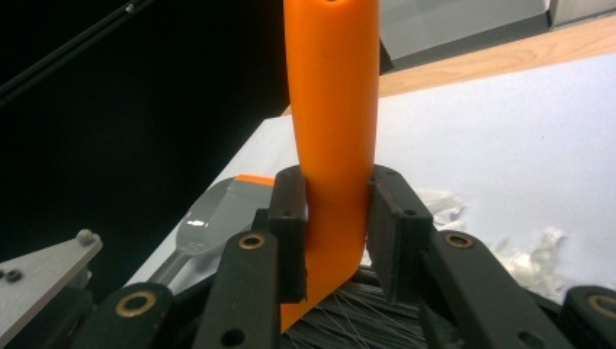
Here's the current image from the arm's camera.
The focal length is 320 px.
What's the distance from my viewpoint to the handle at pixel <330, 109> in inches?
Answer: 3.3 inches
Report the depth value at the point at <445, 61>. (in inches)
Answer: 17.3 inches
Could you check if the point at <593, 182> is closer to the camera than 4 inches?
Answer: no
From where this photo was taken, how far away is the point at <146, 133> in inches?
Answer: 27.4 inches
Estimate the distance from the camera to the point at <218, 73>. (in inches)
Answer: 32.3 inches
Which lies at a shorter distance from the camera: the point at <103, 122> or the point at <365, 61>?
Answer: the point at <365, 61>
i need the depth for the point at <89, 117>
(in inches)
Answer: 24.6 inches
